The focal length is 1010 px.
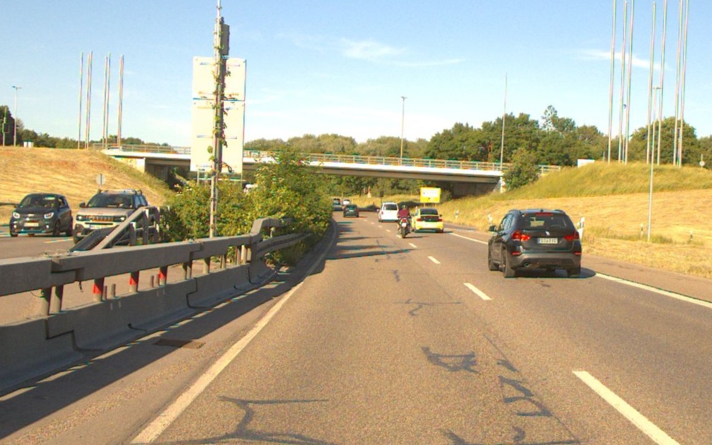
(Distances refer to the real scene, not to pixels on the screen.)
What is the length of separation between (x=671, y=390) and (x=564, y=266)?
1415cm

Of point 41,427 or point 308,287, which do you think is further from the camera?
point 308,287

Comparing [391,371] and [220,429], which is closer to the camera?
[220,429]

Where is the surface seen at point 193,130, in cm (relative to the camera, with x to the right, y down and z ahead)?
(-407, -219, 2555)

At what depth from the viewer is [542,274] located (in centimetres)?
2374

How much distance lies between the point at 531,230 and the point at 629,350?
11061 millimetres

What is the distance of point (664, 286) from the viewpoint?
65.1 feet

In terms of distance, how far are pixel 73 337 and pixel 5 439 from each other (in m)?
3.54

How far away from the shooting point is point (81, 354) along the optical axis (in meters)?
9.68

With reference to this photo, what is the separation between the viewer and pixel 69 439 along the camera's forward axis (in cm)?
662

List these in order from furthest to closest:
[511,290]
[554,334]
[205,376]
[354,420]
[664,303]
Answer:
1. [511,290]
2. [664,303]
3. [554,334]
4. [205,376]
5. [354,420]

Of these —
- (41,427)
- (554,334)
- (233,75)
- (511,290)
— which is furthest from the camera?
(233,75)

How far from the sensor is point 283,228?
27013mm

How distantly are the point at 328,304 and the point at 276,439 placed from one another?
369 inches

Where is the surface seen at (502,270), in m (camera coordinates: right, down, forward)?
(3.68, 1.14, 25.22)

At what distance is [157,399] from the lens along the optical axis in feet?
26.5

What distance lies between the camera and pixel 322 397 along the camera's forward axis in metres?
8.13

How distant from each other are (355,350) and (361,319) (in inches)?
123

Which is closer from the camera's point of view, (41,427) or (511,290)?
(41,427)

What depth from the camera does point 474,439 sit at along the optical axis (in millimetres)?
6721

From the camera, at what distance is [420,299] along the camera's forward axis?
56.6 ft

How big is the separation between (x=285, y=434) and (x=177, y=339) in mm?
4773

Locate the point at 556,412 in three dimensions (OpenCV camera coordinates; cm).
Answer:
(152, 137, 758)
